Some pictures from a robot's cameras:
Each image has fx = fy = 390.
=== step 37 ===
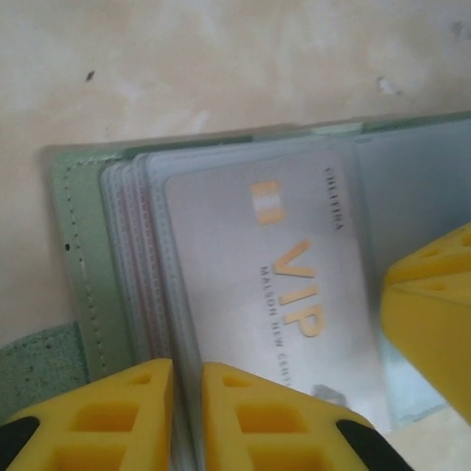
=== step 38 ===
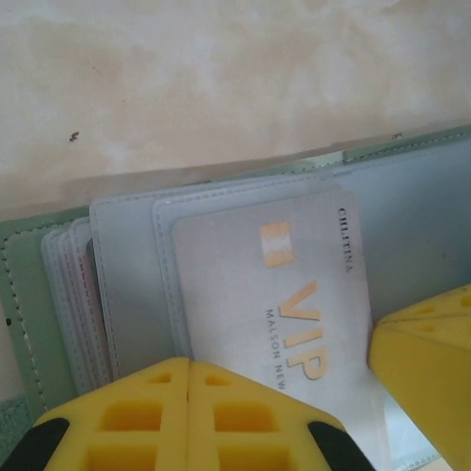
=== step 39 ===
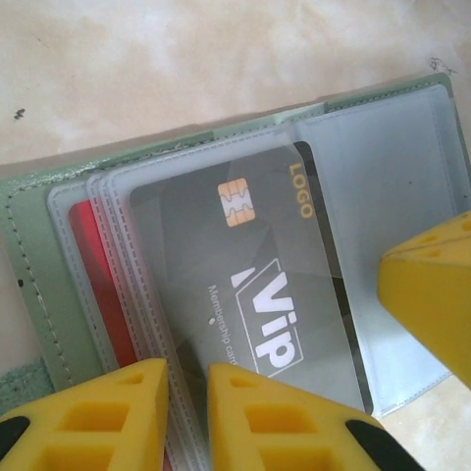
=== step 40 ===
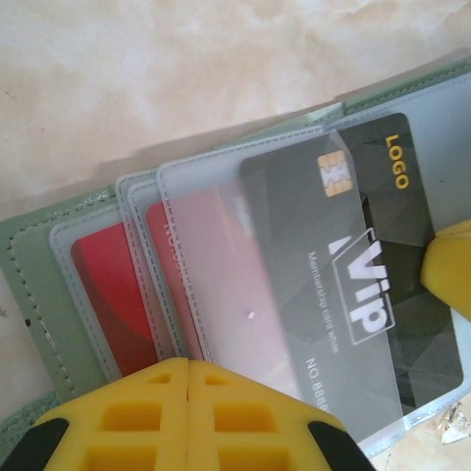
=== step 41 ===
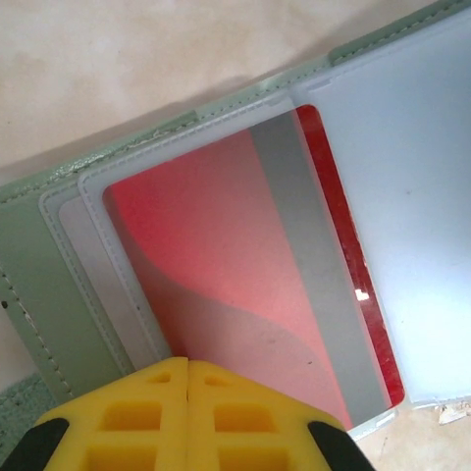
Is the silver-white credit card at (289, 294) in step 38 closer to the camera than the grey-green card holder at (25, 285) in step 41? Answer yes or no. No.
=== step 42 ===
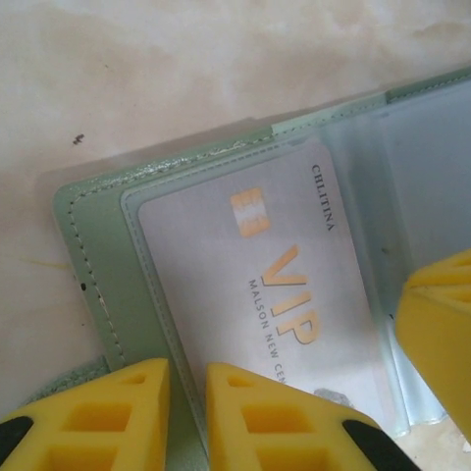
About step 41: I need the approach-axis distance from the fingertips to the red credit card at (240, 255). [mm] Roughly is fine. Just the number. 11
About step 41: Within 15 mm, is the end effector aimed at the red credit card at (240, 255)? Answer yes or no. No.
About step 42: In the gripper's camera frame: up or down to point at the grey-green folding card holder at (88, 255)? up
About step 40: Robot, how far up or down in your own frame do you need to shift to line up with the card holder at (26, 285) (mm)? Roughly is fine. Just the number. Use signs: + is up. 26
